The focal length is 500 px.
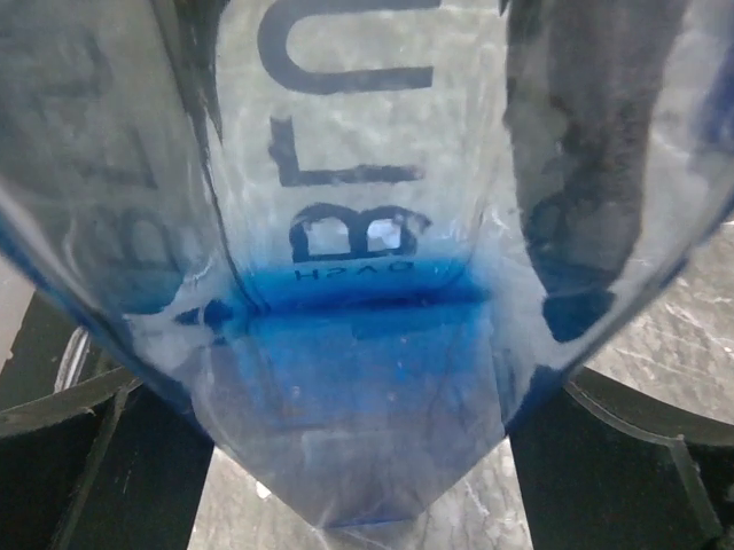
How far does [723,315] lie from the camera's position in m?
0.280

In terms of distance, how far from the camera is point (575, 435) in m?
0.088

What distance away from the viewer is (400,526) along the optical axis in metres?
0.257

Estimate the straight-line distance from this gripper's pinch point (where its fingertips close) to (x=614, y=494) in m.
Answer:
0.087

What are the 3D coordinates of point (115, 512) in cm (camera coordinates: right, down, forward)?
(-4.4, 4.2, 8.8)

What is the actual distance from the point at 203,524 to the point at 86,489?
22.5 cm

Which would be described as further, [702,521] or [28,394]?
[28,394]

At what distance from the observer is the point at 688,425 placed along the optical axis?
0.072 m

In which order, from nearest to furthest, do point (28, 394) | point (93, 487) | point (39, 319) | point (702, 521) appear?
point (702, 521) < point (93, 487) < point (28, 394) < point (39, 319)

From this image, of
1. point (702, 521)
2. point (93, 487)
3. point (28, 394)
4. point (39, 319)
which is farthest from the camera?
point (39, 319)

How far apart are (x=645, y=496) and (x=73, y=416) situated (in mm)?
84

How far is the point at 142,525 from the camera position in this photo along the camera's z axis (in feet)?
0.318

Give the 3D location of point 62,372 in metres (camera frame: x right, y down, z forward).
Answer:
(-0.197, 0.064, 0.327)

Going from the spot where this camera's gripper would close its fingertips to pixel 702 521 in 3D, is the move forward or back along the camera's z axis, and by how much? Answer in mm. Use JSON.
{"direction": "back", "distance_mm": 93}

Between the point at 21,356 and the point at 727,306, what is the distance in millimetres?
447

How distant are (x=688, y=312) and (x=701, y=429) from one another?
0.256m

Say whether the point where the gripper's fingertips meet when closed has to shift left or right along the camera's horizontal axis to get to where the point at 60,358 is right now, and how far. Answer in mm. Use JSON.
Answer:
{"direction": "left", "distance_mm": 201}

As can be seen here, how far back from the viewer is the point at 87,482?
0.261 feet

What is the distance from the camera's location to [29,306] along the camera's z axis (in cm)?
35.5

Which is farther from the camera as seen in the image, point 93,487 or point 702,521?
point 93,487

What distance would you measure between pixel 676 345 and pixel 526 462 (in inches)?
8.03

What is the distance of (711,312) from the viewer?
11.10 inches

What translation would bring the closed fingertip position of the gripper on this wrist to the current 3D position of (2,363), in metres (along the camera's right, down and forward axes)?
(-0.243, 0.042, 0.189)

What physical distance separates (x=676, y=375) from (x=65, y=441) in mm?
293

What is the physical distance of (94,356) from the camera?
332 millimetres

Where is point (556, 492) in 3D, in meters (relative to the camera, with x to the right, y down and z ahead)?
(0.038, 0.043, 0.098)
